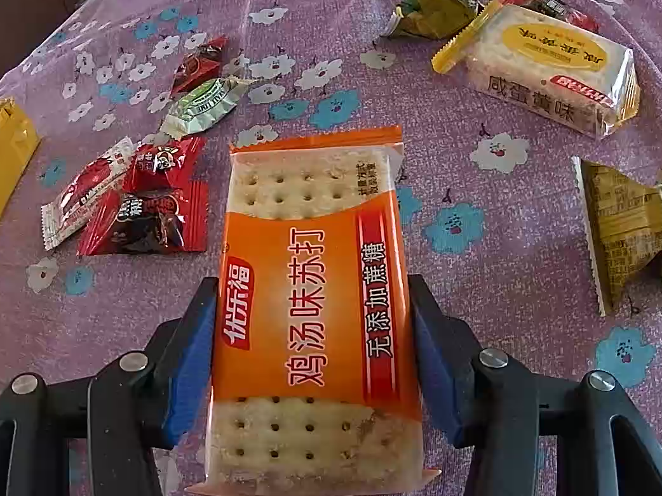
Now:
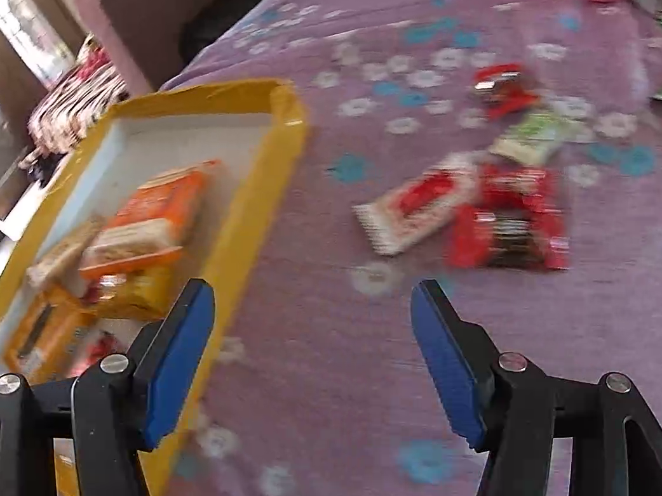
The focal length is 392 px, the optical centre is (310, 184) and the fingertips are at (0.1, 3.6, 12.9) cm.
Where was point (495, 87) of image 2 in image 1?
[186, 65]
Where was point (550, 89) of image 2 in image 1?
[250, 53]
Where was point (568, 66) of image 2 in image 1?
[281, 26]
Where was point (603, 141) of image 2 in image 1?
[297, 96]
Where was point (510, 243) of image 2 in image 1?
[128, 226]
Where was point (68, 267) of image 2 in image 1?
out of view
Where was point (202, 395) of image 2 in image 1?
out of view
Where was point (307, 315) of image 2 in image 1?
out of view
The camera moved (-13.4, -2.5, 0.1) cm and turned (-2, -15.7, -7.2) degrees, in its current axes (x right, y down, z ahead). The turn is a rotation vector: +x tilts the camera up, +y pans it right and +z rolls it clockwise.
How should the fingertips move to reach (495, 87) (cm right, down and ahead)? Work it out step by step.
In image 1: (186, 65)
Lens distortion: too large to triangulate
Depth by eye ≈ 24.8 cm
Right of the camera ≈ 13.1 cm
Down from the camera ≈ -6.9 cm
From the fingertips = (right, down, depth) - fingertips = (13.1, -6.9, 24.8) - (0.1, 3.6, 12.9) = (13.0, -10.5, 11.9) cm
Between the fingers? no
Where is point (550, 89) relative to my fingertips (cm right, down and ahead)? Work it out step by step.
In image 1: (250, 53)
Lens distortion: too large to triangulate
Depth by eye ≈ 23.7 cm
Right of the camera ≈ 17.3 cm
Down from the camera ≈ -6.9 cm
From the fingertips = (right, down, depth) - fingertips = (17.3, -6.9, 23.7) - (0.1, 3.6, 12.9) = (17.2, -10.5, 10.8) cm
Between the fingers? no
